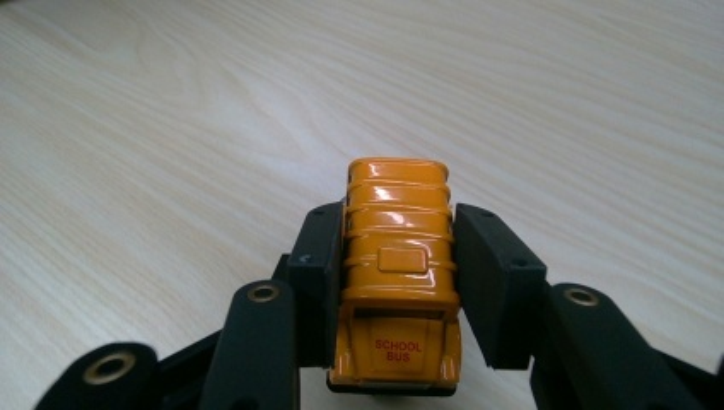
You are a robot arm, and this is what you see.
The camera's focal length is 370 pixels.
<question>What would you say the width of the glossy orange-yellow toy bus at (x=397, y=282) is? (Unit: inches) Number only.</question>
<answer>1.0</answer>
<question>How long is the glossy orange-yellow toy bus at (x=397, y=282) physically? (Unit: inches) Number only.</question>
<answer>2.2</answer>
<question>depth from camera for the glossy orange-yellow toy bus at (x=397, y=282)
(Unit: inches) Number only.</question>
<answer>3.3</answer>
